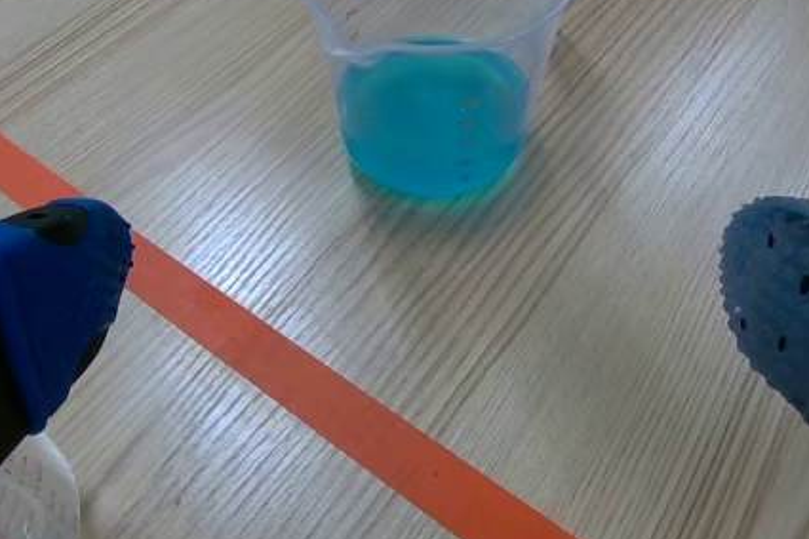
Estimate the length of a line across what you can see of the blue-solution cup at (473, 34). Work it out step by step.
Real size ~ 7.6 cm
Endpoints: (331, 68), (560, 14)
Apparent size = sqrt((560 - 331)**2 + (68 - 14)**2) = 235 px
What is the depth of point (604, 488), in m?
0.216
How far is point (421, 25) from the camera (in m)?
0.315
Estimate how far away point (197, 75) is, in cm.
34.6
